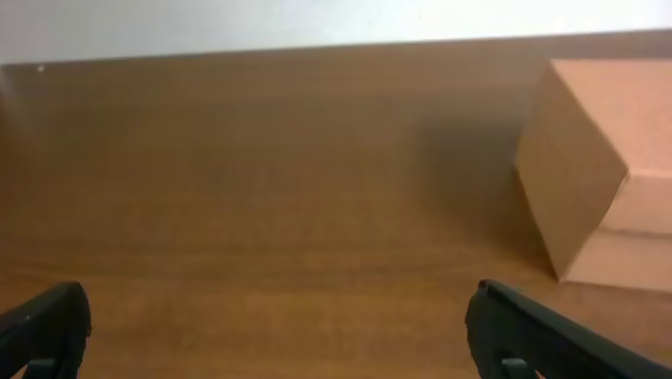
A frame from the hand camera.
* **the box located at (594, 147) fingertip range (centimeters):** 23.6
